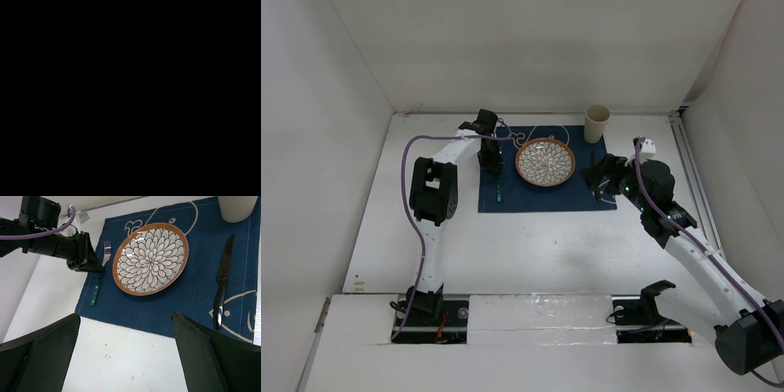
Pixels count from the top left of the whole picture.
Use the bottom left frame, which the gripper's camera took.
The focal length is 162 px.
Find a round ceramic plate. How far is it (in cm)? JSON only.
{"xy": [150, 258], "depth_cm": 43.2}
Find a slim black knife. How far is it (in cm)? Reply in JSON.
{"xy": [222, 286], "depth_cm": 32.6}
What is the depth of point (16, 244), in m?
0.317
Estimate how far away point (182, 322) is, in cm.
11.9
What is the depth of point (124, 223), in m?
0.543
